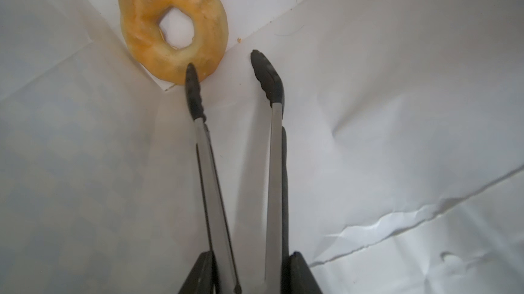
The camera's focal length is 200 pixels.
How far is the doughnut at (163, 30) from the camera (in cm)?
17.9
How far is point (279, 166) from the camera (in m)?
0.112
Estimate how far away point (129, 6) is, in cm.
17.2
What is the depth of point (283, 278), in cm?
7.7
